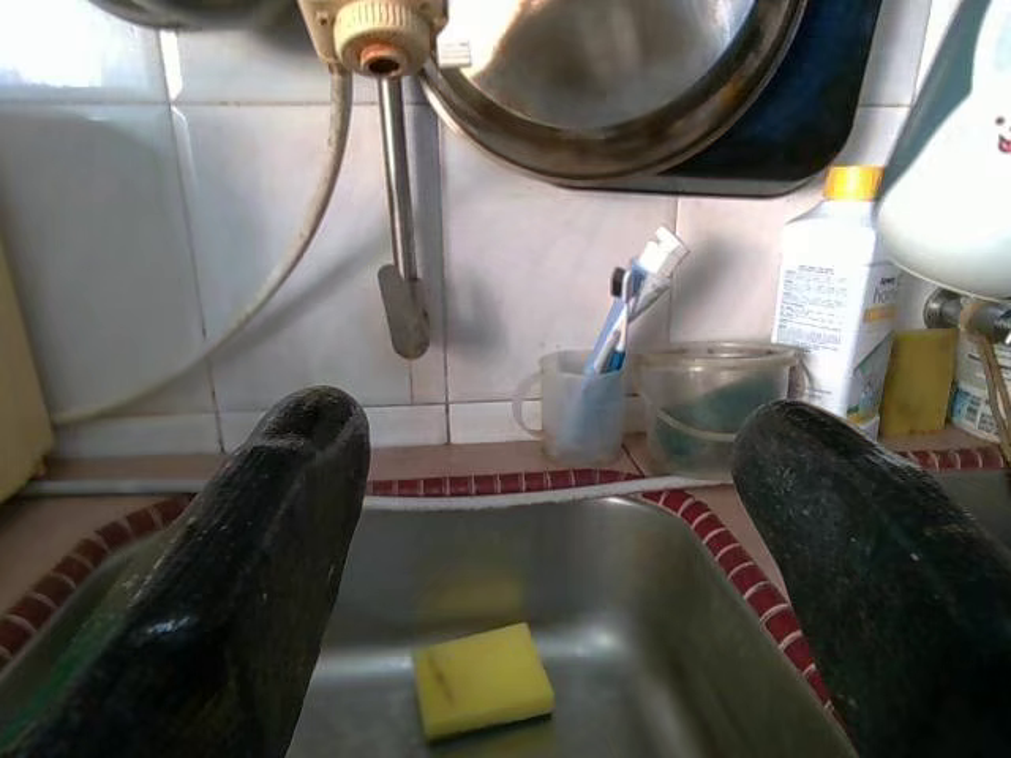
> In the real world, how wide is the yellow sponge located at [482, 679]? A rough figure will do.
I'd put it at 66 millimeters.
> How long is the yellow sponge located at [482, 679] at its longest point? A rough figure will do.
It comes to about 94 millimeters.
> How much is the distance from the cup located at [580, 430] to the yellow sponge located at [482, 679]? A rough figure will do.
The distance is about 199 millimeters.
